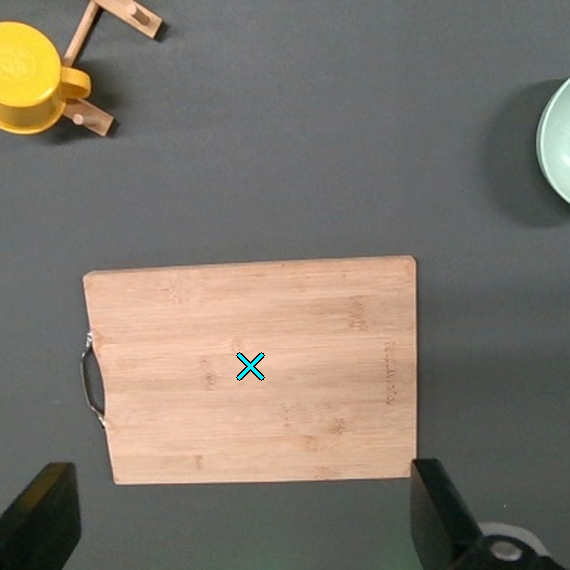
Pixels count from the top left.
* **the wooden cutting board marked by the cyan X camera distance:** 0.59 m.
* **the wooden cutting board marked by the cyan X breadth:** 0.33 m.
